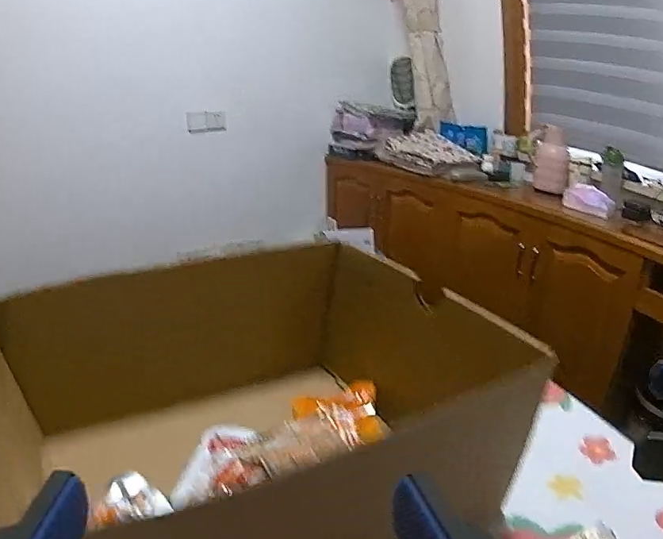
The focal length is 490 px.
How far into the scene is the point at column 151, row 116, counting from the camera, in centimetres?

about 170 centimeters

How far is the cardboard box at pixel column 247, row 538 from me, looking through this camera, in centimetres?

about 16 centimeters

Checking: how far is the point at column 5, row 244 from my camera right now, in centimetres?

about 150 centimeters

Say the depth of the point at column 173, row 19. [centimetres]

about 162 centimeters

Ranking the point at column 264, row 179 and the point at column 134, row 48 by distance from the camera, which comes out farther?

the point at column 264, row 179

What distance separates the cardboard box at pixel column 247, row 538 from the point at column 134, row 48, in centimetres?

about 183 centimeters

